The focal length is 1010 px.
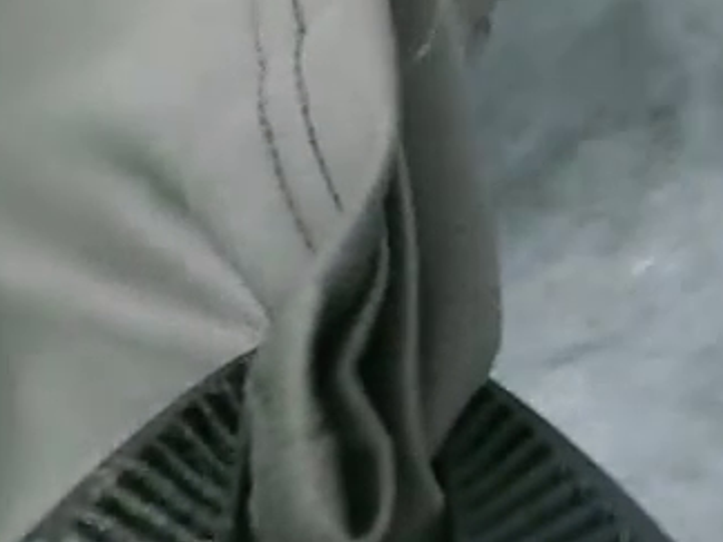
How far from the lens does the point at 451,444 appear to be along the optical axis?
0.12m

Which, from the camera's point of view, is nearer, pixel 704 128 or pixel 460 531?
pixel 460 531

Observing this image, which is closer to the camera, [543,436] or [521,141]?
[543,436]

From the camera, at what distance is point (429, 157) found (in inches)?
4.83

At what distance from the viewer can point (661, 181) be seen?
0.23 metres

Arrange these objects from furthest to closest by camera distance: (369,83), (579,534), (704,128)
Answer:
(704,128), (369,83), (579,534)

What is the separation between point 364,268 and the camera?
4.63 inches

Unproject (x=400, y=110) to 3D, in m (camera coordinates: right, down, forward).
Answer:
(0.005, -0.019, 0.121)

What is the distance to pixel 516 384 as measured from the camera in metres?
0.25

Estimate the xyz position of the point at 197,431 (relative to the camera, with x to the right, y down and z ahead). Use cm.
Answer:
(-1.8, 1.8, 11.5)

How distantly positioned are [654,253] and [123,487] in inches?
6.30

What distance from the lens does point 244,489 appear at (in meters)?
0.11

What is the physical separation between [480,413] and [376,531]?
21 mm

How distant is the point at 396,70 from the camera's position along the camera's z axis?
0.401ft

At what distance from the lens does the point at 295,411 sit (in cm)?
11.1

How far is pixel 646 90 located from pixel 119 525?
0.17 meters

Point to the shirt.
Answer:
(54, 159)

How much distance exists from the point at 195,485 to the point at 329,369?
0.02 metres
